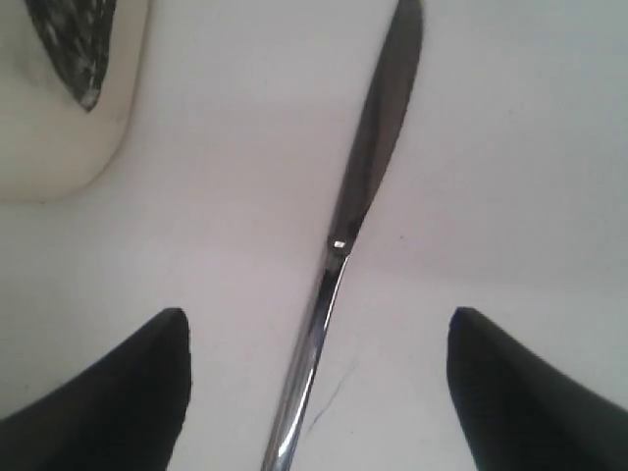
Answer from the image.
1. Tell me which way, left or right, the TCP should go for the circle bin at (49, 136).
left
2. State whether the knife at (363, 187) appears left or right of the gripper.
right
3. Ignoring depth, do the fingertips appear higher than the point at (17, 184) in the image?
no
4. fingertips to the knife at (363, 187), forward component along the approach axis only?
8.8 centimetres
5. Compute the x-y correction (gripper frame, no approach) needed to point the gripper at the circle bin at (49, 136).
left: 10.0 centimetres, up: 3.5 centimetres
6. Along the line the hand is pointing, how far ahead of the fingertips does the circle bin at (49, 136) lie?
8.0 centimetres
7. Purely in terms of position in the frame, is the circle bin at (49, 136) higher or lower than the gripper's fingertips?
higher
